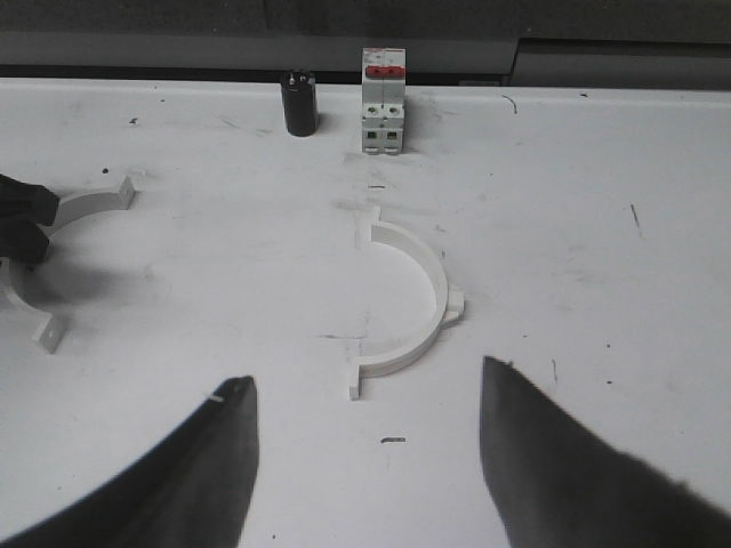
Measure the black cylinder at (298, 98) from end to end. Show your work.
True size ≈ 5.7 cm
Endpoints: (296, 70), (301, 136)
Size in pixels = √((301 - 296)² + (136 - 70)²) = 66 px
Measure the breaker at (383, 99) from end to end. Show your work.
True size ≈ 8.5 cm
Endpoints: (383, 48), (383, 152)
Size in pixels = 152 - 48 = 104 px
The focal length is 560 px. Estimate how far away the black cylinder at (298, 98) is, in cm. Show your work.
Depth = focal length × true size / size in pixels = 560 × 5.7 / 66 = 48.4 cm
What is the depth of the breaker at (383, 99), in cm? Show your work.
Depth = focal length × true size / size in pixels = 560 × 8.5 / 104 = 45.8 cm
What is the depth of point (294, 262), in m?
0.433
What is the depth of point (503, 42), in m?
0.518
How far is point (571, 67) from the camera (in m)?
0.537
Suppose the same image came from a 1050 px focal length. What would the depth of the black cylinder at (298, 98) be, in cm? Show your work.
Depth = focal length × true size / size in pixels = 1050 × 5.7 / 66 = 90.7 cm
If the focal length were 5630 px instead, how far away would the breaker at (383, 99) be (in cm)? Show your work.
Depth = focal length × true size / size in pixels = 5630 × 8.5 / 104 = 460.1 cm
